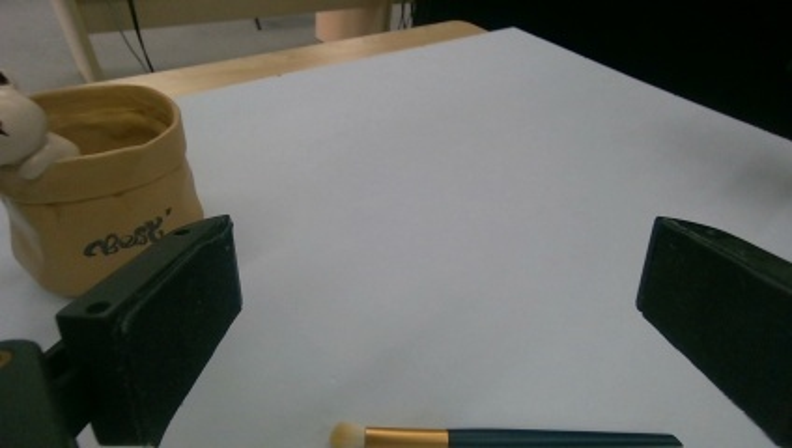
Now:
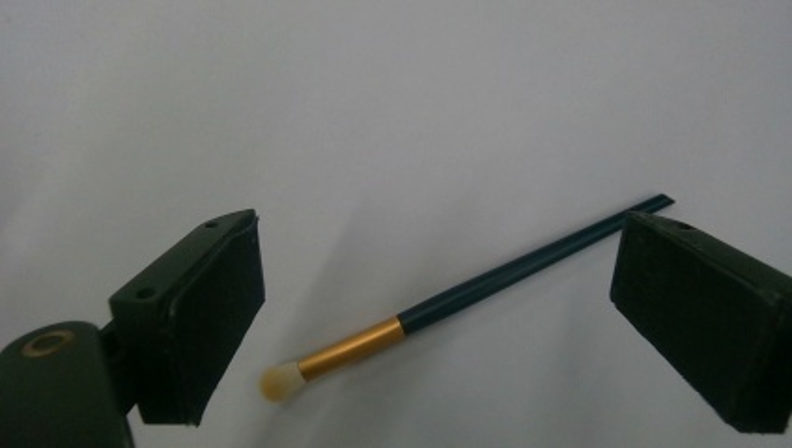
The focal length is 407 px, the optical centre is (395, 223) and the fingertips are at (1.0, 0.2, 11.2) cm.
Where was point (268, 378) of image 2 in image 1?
[338, 427]
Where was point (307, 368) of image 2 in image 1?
[370, 435]
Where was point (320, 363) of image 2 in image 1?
[381, 436]
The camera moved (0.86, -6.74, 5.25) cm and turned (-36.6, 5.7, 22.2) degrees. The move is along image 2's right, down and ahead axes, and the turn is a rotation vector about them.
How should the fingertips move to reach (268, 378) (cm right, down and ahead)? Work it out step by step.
Match in image 1: (338, 427)
Lens distortion: small
Corrected for the turn = (338, 427) rotated by (36.6, -5.7, -22.2) degrees = (330, 171)
Shift in y = 171 - 378 = -207 px
Pixels from centre = 171 - 223 = -52 px
Depth = (focal length × move down - pixels from centre × move ahead) / shift = (407 × (-6.74) - (-52) × 5.25) / (-207) = (-2743.18 - (-273)) / (-207) = -2470.18 / (-207) = 11.9 cm
Right of the camera = (x - centre x) × depth / focal length = (268 - 395) × 11.9 / 407 = -3.7 cm
Down from the camera = (y - centre y) × depth / focal length = (378 - 223) × 11.9 / 407 = 4.5 cm
From the fingertips = (right, down, depth) - fingertips = (-3.7, 4.5, 11.9) - (1.0, 0.2, 11.2) = (-4.7, 4.3, 0.7) cm
Between the fingers? no
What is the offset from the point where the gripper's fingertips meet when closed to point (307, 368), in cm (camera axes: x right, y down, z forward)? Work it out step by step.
Match in image 1: (370, 435)
Lens distortion: small
Corrected for the turn = (370, 435) rotated by (36.6, -5.7, -22.2) degrees = (359, 166)
Shift in y = 166 - 368 = -202 px
Pixels from centre = 166 - 223 = -57 px
Depth = (focal length × move down - pixels from centre × move ahead) / shift = (407 × (-6.74) - (-57) × 5.25) / (-202) = (-2743.18 - (-299.25)) / (-202) = -2443.93 / (-202) = 12.1 cm
Right of the camera = (x - centre x) × depth / focal length = (307 - 395) × 12.1 / 407 = -2.6 cm
Down from the camera = (y - centre y) × depth / focal length = (368 - 223) × 12.1 / 407 = 4.3 cm
From the fingertips = (right, down, depth) - fingertips = (-2.6, 4.3, 12.1) - (1.0, 0.2, 11.2) = (-3.6, 4.1, 0.9) cm
Between the fingers? no
